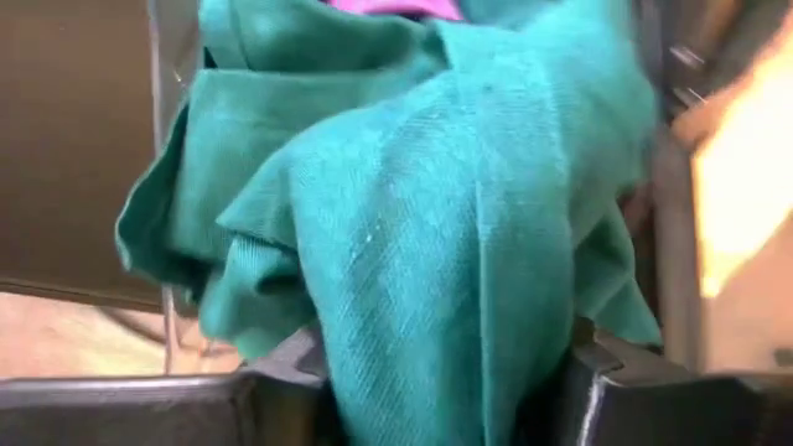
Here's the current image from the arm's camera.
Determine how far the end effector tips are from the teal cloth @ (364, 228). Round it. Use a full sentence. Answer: The gap between the jaw tips and the teal cloth is about 2 inches.
